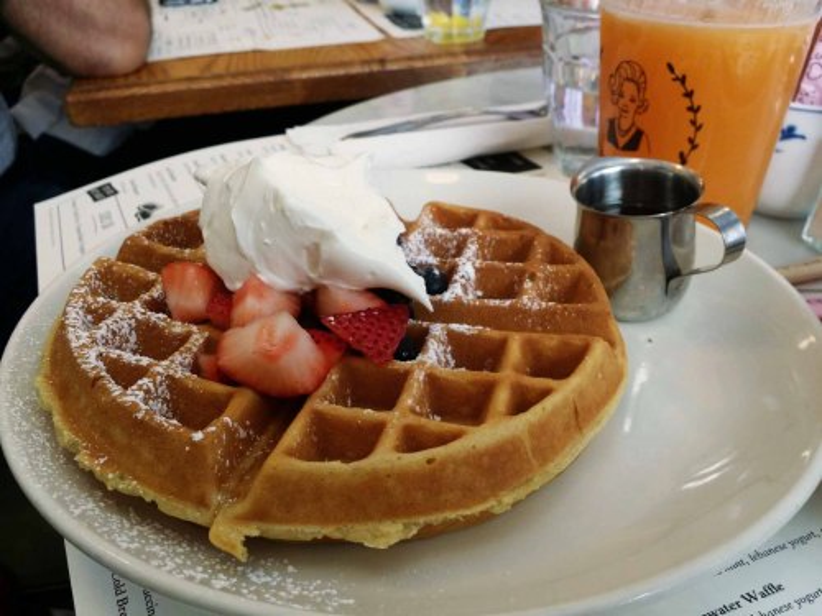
<question>What does the round belgian waffle at x=364, y=416 measure lengthwise? No need to be exact.</question>
<answer>Somewhere around 0.18 m.</answer>
<question>How far should the jaws open to grab the sliced strawberry at x=273, y=357? No need to be exact.</question>
<answer>I'd estimate 0.04 m.</answer>
<question>How long is the whipped cream dollop at x=304, y=227 in reality? No need to be exact.</question>
<answer>About 0.08 m.</answer>
<question>Straight-line distance, the sliced strawberry at x=273, y=357 to the whipped cream dollop at x=304, y=227? No need to be exact.</question>
<answer>roughly 0.04 m</answer>
<question>If you measured from the camera, would the round belgian waffle at x=364, y=416 or the white napkin at x=424, y=138 be closer?</question>
<answer>Closer: the round belgian waffle</answer>
